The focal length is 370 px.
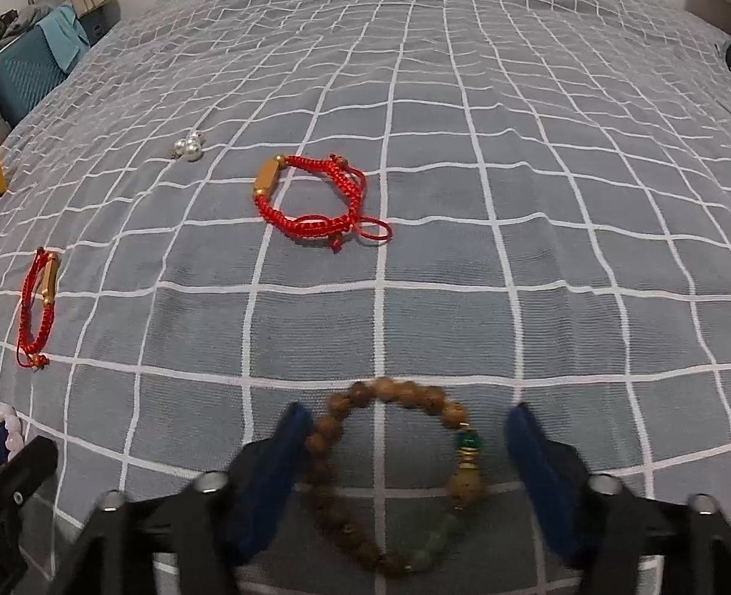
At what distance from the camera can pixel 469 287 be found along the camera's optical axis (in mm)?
133

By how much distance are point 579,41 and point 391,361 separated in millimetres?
517

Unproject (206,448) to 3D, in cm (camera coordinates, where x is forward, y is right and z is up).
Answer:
(11.1, -5.6, -5.0)

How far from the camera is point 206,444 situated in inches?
4.39

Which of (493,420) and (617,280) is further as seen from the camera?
(617,280)

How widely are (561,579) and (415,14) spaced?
592 millimetres

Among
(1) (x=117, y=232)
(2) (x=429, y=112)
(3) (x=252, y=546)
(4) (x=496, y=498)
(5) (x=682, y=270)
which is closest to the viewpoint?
(3) (x=252, y=546)

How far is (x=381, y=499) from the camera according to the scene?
9.9 cm

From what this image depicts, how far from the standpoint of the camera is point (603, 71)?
0.284m

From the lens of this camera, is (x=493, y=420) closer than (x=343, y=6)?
Yes

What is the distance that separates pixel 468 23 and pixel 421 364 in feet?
1.583

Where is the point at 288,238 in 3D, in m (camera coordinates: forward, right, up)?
(0.153, -0.033, 0.025)

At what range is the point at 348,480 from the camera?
10.3 centimetres

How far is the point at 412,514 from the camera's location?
0.095 meters

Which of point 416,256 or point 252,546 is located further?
point 416,256

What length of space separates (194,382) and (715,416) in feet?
0.670

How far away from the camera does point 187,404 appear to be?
11.9 cm

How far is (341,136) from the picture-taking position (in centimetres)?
20.0

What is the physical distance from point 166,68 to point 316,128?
403mm

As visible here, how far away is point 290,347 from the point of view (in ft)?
0.417

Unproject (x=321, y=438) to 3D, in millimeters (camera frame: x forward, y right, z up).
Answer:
(110, -15, -44)

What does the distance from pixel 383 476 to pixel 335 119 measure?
20.2cm

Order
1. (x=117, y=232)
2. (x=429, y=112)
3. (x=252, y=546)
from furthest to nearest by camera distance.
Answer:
(x=429, y=112)
(x=117, y=232)
(x=252, y=546)
